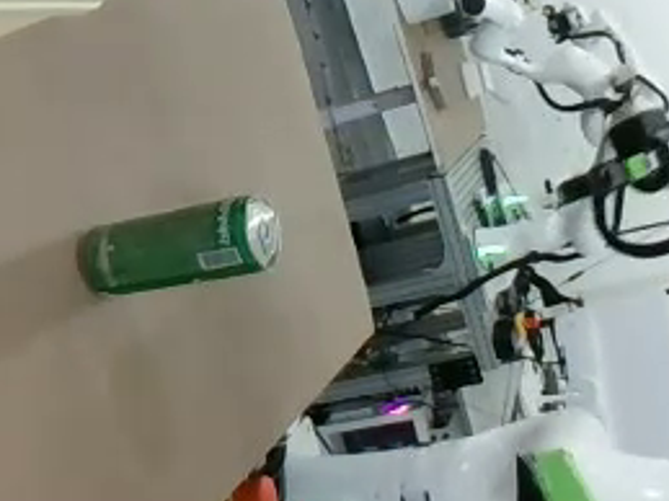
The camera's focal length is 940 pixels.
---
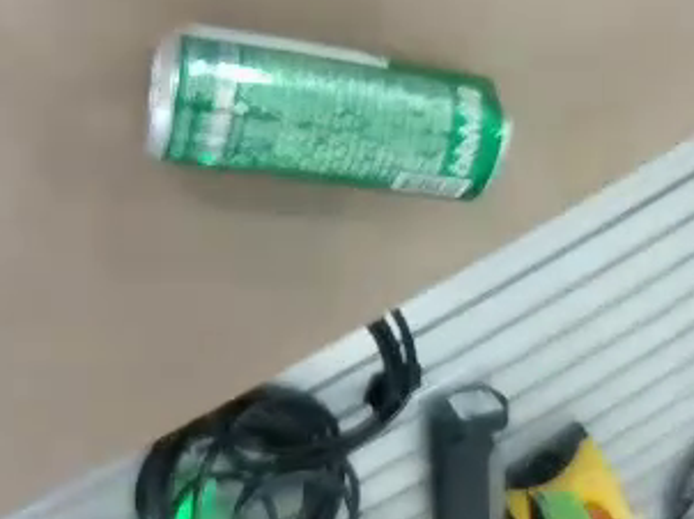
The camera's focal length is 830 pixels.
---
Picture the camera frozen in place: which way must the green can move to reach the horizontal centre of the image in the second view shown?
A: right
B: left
A
